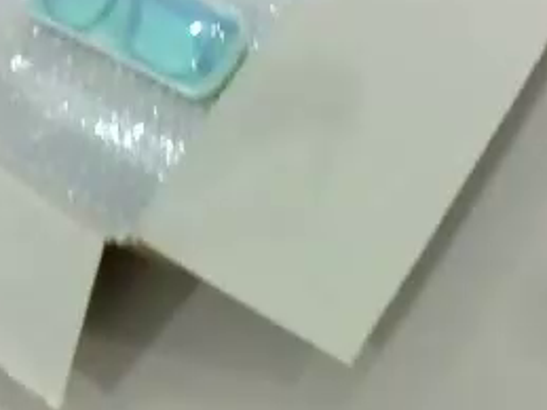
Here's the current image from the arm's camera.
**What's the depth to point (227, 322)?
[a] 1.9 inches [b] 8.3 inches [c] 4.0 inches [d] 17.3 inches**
[d]

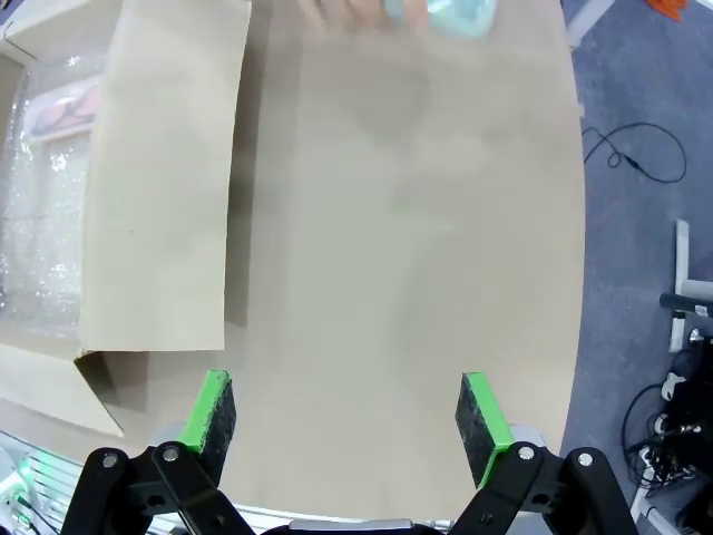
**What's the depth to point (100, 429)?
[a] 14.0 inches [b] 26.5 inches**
[a]

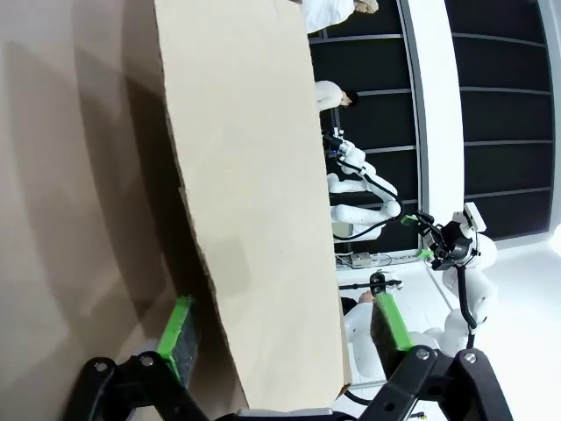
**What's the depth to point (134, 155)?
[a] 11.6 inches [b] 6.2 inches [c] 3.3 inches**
[b]

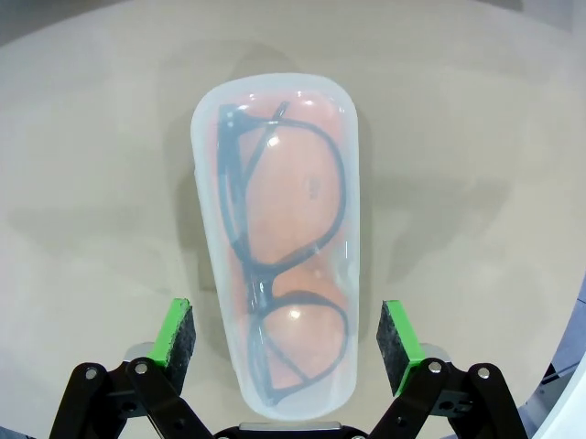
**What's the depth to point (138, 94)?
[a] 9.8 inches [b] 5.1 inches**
[b]

